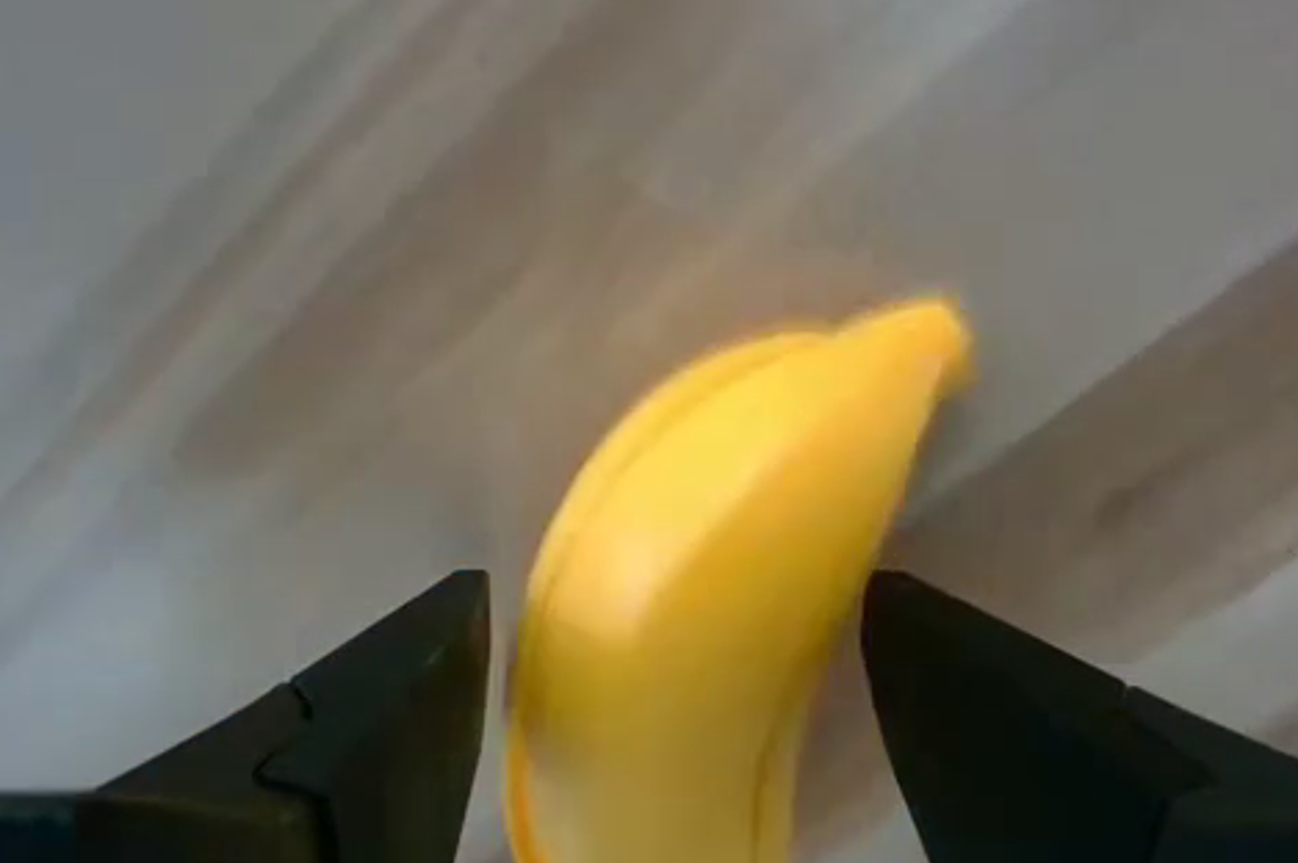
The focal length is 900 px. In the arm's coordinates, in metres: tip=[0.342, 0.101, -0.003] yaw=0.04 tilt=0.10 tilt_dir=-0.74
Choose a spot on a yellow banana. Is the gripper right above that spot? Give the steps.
Yellow banana: pixel (720, 620)
Spot straight below the gripper: (696, 619)
Offset right in the image ~ 0.000 m
Offset up in the image ~ 0.007 m
Image right, in the arm's axes = (cos(yaw), sin(yaw)) = (cos(0.04), sin(0.04)) = (0.999, 0.040)
Image up, in the arm's axes = (-sin(yaw), cos(yaw)) = (-0.040, 0.999)
Move = offset right * image right + offset up * image up = 0.000 * (0.999, 0.040) + 0.007 * (-0.040, 0.999) = (0.000, 0.007) m
Target = tip + move = (0.342, 0.101) + (0.000, 0.007) = (0.342, 0.108) m
Distance to move = sqrt(0.000**2 + 0.007**2) = 0.007 m
Lined up (within 0.02 m)? 0.007 < 0.02, so yes
